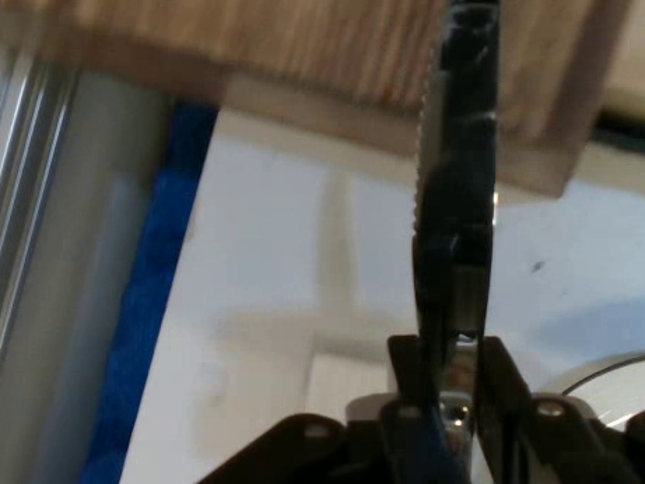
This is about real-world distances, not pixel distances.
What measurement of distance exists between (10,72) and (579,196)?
33.9 centimetres

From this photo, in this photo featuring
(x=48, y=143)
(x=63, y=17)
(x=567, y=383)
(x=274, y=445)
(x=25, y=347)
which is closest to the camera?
(x=274, y=445)

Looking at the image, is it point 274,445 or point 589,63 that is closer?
point 274,445

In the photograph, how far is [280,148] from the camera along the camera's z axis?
1.500 feet

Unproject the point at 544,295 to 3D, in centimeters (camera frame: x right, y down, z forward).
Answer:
(10.9, 2.6, 42.1)

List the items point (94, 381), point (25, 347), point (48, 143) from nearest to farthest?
point (48, 143)
point (25, 347)
point (94, 381)

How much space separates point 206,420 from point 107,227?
324 mm

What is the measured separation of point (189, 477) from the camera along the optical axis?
1.497 ft

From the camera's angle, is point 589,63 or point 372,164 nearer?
point 589,63

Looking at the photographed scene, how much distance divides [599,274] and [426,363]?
276mm

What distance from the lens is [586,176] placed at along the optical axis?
42.1 cm

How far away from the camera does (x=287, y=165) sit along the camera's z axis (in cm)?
45.6

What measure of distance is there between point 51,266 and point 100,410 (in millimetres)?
130

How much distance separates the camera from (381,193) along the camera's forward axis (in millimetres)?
443

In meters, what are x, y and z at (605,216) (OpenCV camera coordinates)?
(0.137, -0.013, 0.418)

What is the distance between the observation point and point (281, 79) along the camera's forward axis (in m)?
0.33

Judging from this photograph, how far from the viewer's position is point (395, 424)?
0.423 ft

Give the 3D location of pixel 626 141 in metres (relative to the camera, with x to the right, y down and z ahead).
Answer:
(0.126, -0.042, 0.358)

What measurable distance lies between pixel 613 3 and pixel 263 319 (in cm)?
24.1

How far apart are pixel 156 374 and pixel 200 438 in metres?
0.04

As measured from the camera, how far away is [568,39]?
0.29 metres

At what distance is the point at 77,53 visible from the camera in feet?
1.45

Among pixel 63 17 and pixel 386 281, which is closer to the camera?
pixel 63 17
